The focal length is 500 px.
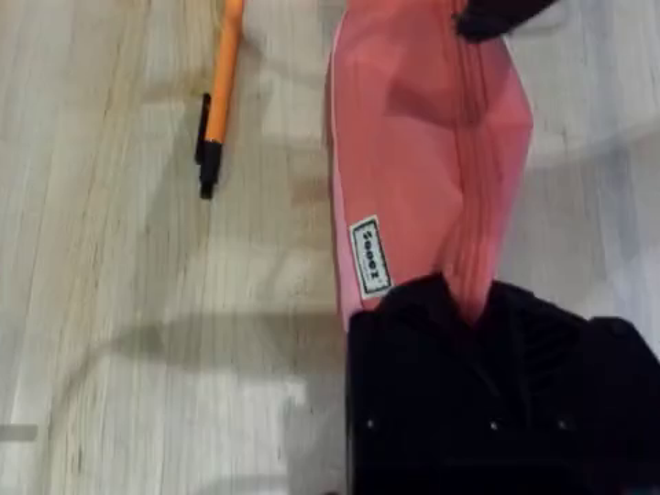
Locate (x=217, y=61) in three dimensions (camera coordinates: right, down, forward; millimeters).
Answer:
(-66, -110, 299)

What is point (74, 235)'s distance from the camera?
0.905ft

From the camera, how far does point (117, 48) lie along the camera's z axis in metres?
0.305

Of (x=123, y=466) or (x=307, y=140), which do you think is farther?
(x=307, y=140)

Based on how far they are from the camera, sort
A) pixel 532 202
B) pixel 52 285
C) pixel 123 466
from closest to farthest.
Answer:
1. pixel 123 466
2. pixel 52 285
3. pixel 532 202

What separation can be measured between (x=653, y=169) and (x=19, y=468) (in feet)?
1.271

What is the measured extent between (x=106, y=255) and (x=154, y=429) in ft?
0.315

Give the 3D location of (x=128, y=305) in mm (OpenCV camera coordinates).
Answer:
(-107, 31, 268)

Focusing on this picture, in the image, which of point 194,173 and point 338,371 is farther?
point 194,173

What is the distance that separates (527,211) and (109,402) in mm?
252

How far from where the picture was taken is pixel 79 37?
1.002 feet

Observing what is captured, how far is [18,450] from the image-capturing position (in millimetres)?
248

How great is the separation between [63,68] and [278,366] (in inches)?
8.53

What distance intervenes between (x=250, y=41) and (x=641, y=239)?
26.3cm

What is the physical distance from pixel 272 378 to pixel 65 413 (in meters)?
0.105

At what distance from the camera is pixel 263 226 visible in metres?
0.282

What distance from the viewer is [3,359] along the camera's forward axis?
258 mm

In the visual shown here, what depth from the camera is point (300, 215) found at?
285 millimetres

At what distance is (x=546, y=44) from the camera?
322mm

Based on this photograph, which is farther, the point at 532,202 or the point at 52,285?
the point at 532,202

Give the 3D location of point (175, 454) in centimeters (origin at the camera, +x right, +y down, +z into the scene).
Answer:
(-7.7, 10.4, 25.1)

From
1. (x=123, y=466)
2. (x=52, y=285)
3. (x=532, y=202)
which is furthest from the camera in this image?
(x=532, y=202)

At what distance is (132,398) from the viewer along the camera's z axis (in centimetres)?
25.7
